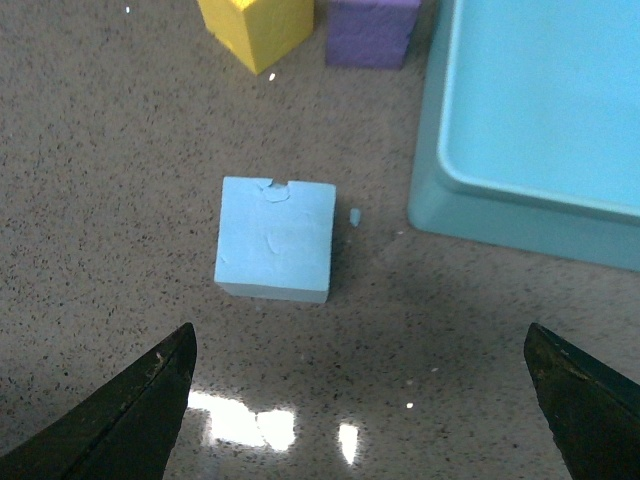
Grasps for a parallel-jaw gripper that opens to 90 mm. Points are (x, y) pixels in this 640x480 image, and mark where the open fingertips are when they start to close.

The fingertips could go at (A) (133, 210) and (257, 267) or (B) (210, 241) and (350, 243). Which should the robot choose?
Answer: B

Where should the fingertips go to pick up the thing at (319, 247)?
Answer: [[212, 242], [348, 250]]

